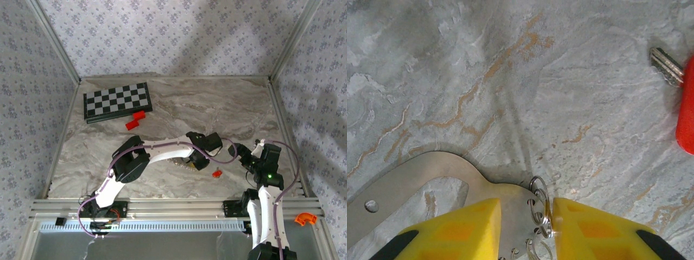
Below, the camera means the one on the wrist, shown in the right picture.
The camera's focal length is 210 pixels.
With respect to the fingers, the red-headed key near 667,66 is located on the right.
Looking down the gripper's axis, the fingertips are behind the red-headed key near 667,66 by 2.7 cm.
